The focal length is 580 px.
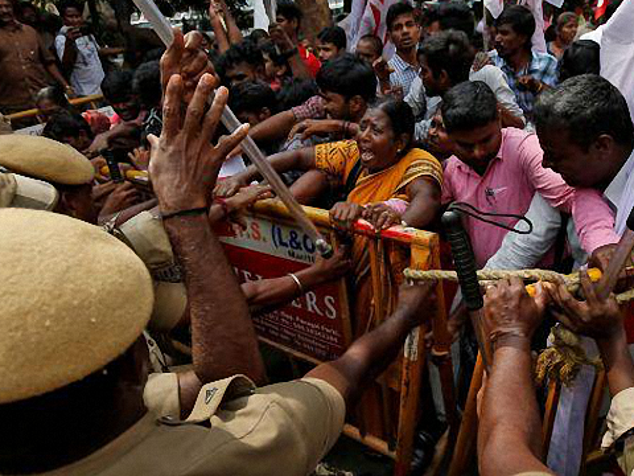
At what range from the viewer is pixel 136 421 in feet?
3.78

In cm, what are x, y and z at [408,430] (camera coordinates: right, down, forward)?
(41, 85, 256)

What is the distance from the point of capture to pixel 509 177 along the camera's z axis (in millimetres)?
2705

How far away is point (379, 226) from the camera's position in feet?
7.68

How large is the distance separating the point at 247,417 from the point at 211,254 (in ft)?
1.48

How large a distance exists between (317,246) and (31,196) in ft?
3.62

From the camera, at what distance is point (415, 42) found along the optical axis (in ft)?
17.1

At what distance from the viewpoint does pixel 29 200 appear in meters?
1.93

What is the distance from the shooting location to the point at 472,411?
7.80 ft

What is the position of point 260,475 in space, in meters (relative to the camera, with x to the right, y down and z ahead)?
(-0.12, 0.50, 1.22)

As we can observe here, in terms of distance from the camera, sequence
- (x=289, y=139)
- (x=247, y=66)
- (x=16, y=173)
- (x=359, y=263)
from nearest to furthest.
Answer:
(x=16, y=173) < (x=359, y=263) < (x=289, y=139) < (x=247, y=66)

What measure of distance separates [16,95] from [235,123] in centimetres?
670

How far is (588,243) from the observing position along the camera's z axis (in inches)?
85.7

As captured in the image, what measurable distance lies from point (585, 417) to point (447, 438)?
0.77 m

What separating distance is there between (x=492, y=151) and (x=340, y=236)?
0.84 metres

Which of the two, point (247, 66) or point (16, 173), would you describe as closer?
point (16, 173)

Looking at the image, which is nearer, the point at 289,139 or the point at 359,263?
the point at 359,263

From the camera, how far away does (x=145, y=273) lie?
1134 mm

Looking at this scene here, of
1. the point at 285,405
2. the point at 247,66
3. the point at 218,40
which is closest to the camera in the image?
the point at 285,405

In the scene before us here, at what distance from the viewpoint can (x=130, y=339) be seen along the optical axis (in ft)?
3.40

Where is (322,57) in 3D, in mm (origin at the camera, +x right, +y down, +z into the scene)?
(70, -2070, 6684)

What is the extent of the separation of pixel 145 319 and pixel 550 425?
1712 millimetres

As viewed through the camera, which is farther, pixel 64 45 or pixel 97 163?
pixel 64 45
